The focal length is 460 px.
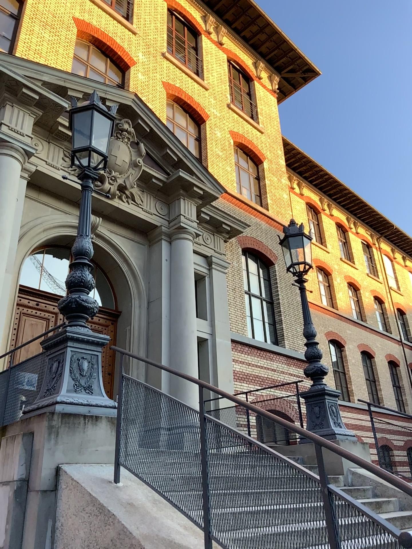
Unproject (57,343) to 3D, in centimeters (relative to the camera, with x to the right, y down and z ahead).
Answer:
(-142, 72, 441)

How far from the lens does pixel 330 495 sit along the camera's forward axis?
1.93m

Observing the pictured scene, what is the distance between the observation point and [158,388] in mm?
3338

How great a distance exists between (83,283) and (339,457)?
3285 millimetres

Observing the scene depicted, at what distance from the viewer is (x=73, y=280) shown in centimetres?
466

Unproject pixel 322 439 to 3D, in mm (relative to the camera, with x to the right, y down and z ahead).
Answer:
(515, 754, 2012)

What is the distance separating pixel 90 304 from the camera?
4.51m

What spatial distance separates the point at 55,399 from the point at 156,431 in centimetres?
108

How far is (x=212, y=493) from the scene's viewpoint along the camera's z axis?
105 inches

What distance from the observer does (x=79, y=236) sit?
4.77m

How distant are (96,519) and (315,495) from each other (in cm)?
161

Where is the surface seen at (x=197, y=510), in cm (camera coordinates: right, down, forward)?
(-5, 144, 272)

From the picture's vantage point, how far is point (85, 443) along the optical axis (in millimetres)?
3650

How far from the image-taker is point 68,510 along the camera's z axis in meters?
3.17

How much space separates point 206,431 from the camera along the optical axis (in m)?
2.82

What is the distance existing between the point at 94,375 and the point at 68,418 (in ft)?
1.73
